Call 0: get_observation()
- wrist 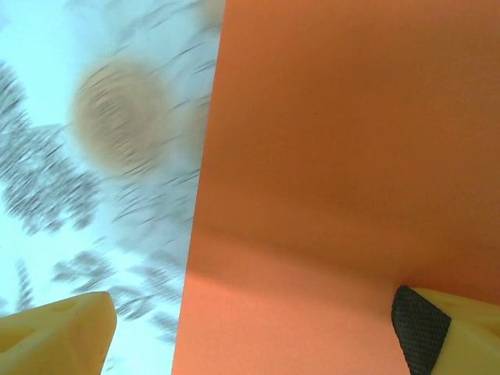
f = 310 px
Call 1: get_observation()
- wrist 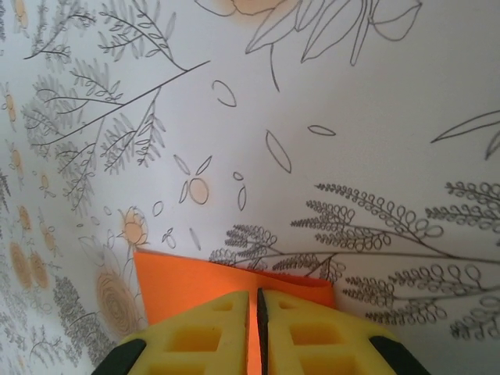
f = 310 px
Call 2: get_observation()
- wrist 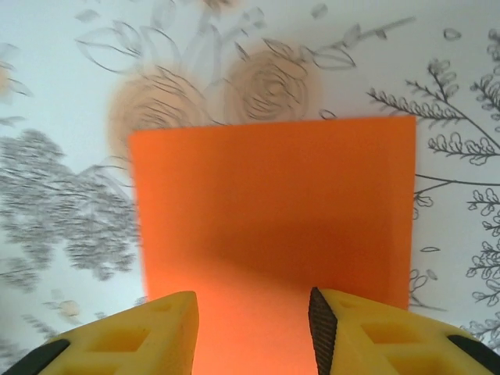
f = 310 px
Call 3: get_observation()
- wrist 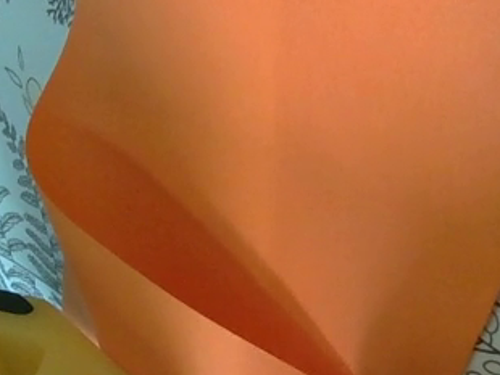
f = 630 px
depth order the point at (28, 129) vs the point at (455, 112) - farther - The point at (28, 129)
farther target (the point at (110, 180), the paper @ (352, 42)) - The point at (110, 180)
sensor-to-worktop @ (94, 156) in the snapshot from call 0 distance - 4.5 inches
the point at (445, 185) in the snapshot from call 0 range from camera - 3.4 inches
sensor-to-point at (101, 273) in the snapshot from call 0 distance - 4.9 inches
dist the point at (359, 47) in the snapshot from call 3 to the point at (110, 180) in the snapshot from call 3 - 2.7 inches
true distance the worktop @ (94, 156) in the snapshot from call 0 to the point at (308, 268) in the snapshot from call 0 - 3.5 inches
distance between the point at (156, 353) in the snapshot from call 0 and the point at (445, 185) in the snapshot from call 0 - 4.8 inches
